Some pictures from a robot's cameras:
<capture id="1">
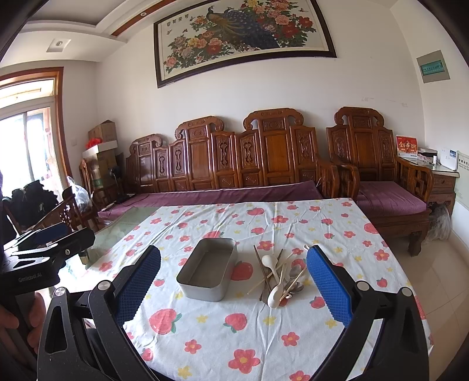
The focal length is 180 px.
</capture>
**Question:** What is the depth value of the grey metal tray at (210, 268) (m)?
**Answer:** It's 0.50 m away.

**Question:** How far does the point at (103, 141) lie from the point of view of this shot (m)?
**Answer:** I'd estimate 1.73 m.

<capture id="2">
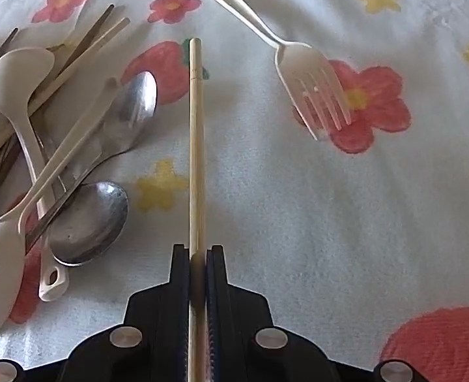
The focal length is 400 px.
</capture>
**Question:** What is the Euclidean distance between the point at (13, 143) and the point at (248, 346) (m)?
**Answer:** About 0.19 m apart.

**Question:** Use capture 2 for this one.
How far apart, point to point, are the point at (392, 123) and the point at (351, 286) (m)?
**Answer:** I get 0.08 m.

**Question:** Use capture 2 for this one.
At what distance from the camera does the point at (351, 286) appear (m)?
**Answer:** About 0.14 m from the camera.

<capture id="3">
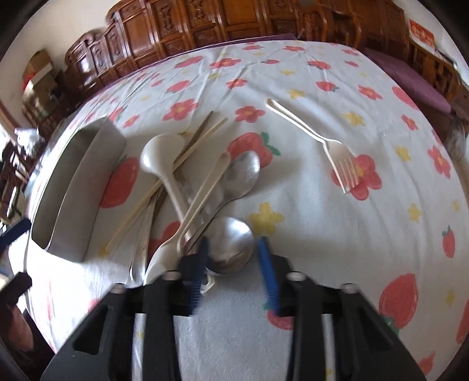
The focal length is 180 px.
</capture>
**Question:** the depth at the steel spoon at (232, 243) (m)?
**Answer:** About 0.13 m.

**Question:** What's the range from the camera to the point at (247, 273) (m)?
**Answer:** I'd estimate 0.12 m.

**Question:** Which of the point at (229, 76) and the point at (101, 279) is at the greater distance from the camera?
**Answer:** The point at (229, 76), I'd say.

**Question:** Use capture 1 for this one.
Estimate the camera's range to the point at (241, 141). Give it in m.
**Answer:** Around 1.52 m.

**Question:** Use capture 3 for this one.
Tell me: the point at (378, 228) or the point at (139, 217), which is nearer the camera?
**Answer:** The point at (378, 228) is the nearer one.

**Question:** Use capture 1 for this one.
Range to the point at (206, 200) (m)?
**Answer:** The depth is 1.36 m.

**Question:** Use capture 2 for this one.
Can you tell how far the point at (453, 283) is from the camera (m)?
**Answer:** 0.14 m, roughly.

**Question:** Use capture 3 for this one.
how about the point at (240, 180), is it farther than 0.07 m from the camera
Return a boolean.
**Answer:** true

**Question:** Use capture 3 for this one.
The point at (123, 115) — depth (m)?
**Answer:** I'd estimate 0.29 m.

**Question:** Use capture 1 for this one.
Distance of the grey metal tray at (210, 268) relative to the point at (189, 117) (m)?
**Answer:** Roughly 1.54 m in a straight line.

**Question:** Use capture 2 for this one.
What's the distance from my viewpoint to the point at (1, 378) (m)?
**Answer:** Roughly 0.06 m.

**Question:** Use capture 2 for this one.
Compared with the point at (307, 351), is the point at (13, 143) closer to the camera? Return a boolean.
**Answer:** false

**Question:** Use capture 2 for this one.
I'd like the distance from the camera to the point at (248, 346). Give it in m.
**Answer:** It's roughly 0.08 m from the lens.

